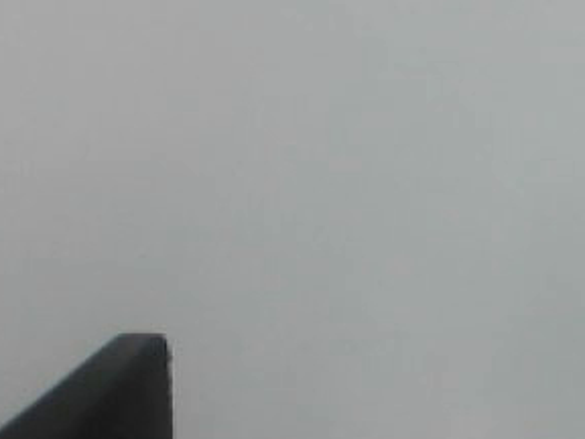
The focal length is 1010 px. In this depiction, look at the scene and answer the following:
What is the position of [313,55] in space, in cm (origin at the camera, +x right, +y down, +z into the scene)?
(0.9, -6.9, 43.1)

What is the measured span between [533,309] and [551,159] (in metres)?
0.066

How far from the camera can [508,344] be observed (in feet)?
1.167

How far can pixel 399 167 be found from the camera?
1.305ft

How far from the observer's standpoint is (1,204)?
406 mm

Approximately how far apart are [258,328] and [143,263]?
0.169 ft

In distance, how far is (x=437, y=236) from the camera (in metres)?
0.380

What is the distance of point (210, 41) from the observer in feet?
1.441

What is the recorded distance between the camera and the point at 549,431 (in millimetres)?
339

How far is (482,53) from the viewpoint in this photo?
423mm

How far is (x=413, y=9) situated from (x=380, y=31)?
0.019 metres

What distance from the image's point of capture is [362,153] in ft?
1.321

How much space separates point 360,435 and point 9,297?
5.38 inches

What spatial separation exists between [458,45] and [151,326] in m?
0.171

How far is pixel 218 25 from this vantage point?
1.455 ft

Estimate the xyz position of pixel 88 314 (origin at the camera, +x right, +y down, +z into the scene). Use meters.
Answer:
(-0.071, 0.033, 0.379)

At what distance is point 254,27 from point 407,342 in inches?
6.32

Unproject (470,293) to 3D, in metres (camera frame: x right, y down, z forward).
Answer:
(0.064, 0.027, 0.367)
